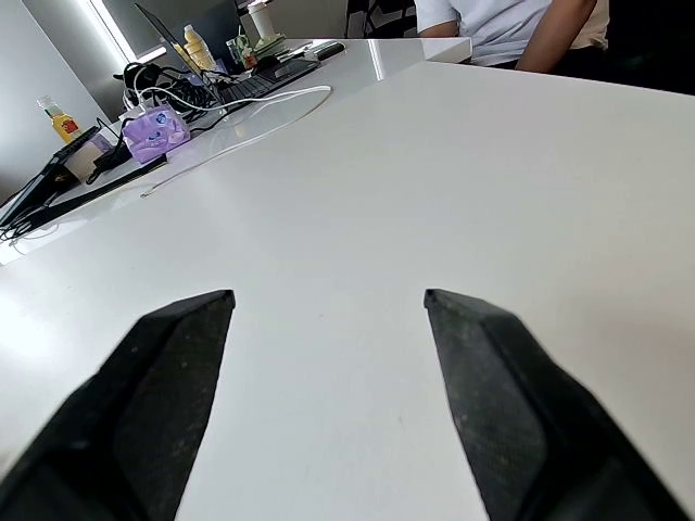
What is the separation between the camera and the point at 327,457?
129 millimetres

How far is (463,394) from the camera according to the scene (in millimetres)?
77

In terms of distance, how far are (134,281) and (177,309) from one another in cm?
25.9

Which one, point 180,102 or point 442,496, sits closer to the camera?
point 442,496

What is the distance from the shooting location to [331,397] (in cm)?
14.8

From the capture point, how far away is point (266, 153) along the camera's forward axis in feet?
1.425

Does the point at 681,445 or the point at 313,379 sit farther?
the point at 313,379

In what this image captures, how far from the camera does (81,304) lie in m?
0.297

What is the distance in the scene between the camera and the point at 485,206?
20.7 centimetres

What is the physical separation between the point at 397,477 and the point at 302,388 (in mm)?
59

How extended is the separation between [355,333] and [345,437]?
5.2cm

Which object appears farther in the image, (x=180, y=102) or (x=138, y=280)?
(x=180, y=102)

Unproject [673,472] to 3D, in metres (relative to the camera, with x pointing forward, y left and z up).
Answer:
(0.089, -0.093, -0.053)

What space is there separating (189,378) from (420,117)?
347mm

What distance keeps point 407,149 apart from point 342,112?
0.629 feet

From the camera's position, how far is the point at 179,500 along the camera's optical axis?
0.070 m

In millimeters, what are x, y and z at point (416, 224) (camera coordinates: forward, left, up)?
(219, -53, 37)

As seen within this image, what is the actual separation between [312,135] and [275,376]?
1.133 feet

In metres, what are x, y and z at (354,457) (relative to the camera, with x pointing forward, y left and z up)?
(0.125, -0.007, -0.067)

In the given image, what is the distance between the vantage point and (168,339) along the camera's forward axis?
0.067m

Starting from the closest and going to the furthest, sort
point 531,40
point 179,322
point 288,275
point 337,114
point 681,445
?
point 179,322 → point 681,445 → point 288,275 → point 337,114 → point 531,40

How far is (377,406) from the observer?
0.137 m

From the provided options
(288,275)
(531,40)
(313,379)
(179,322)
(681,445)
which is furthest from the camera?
(531,40)
